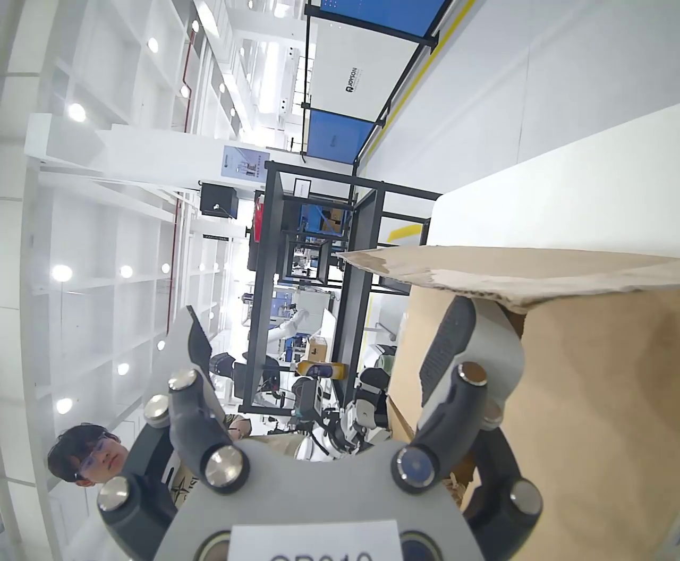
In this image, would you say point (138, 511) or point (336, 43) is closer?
point (138, 511)

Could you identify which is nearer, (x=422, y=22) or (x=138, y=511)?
(x=138, y=511)

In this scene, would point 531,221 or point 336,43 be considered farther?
point 336,43

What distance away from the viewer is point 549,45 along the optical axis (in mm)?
1028

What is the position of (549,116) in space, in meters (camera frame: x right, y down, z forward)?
(0.921, -0.705, 1.030)

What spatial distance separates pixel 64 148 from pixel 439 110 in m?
4.554

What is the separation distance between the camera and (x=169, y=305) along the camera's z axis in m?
5.399

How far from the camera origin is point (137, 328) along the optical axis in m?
4.737

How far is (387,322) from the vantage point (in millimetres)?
2465

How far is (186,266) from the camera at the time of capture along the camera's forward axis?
5.331m

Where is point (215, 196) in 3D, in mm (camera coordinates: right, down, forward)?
(-1886, -1277, 3941)

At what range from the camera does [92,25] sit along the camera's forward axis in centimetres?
247.3

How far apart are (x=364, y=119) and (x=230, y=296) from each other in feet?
14.957

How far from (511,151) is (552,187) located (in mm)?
1192

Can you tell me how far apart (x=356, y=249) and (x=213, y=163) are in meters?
3.599

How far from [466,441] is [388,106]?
3.813 meters

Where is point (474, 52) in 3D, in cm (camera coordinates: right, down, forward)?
(92.3, -152.1, 159.0)

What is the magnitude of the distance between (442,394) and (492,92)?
1945 mm

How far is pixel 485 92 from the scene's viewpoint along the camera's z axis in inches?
57.28

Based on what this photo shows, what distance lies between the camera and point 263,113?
16.593 ft

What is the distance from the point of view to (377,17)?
2004 millimetres

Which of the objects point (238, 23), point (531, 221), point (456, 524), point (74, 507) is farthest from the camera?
point (238, 23)

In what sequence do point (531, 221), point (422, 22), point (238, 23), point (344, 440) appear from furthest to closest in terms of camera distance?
point (238, 23), point (422, 22), point (344, 440), point (531, 221)
